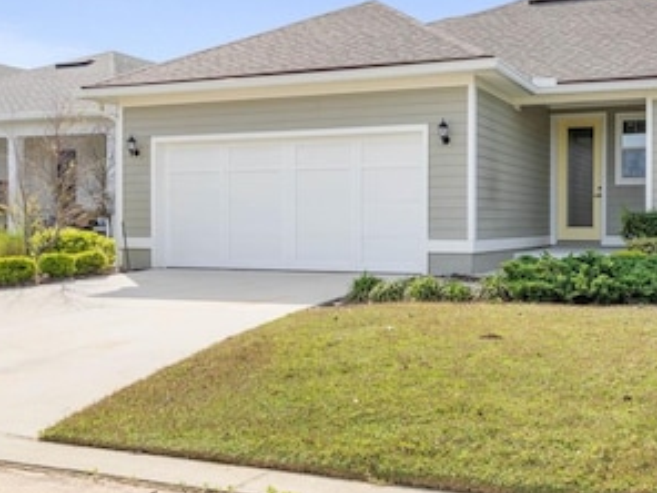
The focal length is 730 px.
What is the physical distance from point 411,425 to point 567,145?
10.8 meters

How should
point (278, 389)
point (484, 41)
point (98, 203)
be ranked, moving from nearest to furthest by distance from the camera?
point (278, 389)
point (484, 41)
point (98, 203)

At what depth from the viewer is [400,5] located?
45.7ft

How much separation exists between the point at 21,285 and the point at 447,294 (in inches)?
291

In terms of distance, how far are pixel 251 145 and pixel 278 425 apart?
343 inches

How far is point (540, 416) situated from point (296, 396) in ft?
5.77

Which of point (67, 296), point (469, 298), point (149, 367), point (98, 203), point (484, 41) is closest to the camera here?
point (149, 367)

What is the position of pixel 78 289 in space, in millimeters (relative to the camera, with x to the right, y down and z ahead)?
(-3692, 626, 12137)

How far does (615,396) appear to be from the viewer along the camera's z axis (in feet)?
15.1

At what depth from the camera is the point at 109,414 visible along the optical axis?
218 inches

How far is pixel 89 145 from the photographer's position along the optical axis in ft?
66.2

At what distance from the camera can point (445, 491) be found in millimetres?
3882

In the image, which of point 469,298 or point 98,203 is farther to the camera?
point 98,203

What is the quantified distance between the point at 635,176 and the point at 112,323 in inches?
371

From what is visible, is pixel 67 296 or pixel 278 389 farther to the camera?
pixel 67 296

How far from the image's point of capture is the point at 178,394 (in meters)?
5.80

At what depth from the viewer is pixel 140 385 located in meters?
6.20

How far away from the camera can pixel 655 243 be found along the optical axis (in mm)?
10288

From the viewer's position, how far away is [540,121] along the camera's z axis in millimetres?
13516

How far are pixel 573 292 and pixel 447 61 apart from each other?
4.16m

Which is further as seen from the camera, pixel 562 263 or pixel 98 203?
pixel 98 203

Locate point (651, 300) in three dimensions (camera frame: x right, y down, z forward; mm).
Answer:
(3809, 660, 8125)

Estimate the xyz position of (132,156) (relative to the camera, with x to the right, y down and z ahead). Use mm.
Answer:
(-3456, -1668, 14095)
